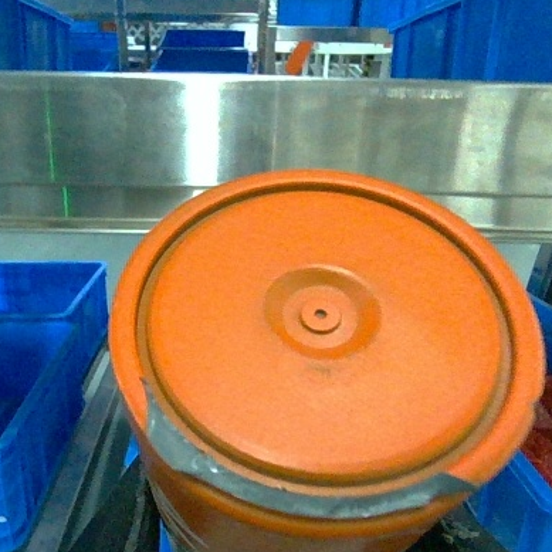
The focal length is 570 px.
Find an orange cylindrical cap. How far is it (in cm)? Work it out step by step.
Pixel: (328, 356)
Edges: (172, 214), (431, 524)
Size in pixels = √((431 - 172)² + (524 - 214)²) = 404 px
Actual size ≈ 4.5 cm
Distance from the camera = focal length · actual size / size in pixels = 570 · 4.5 / 404 = 6.3 cm
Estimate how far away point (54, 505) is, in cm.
77.9
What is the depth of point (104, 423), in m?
1.00
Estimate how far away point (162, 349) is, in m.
0.06
